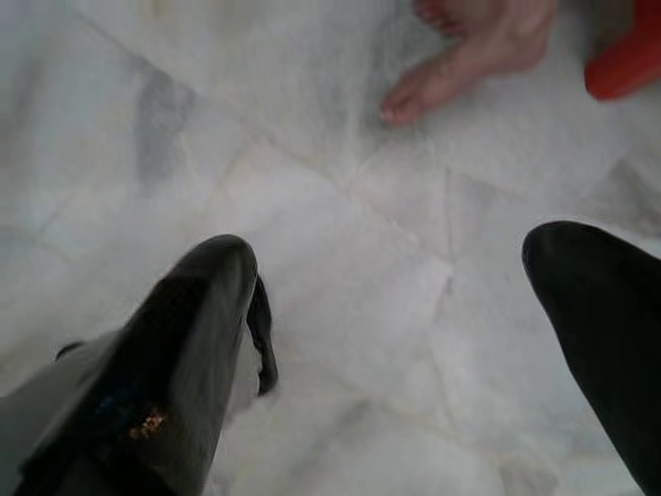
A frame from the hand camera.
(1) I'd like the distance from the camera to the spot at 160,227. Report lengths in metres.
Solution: 0.634 m.
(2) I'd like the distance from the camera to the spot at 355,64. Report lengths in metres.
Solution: 0.663 m.
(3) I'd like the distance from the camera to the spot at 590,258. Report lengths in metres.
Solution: 0.079 m.
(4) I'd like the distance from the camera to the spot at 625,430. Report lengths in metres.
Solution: 0.071 m.
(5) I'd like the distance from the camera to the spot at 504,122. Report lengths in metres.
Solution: 0.678 m.
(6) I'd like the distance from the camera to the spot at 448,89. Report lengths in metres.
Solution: 0.543 m.
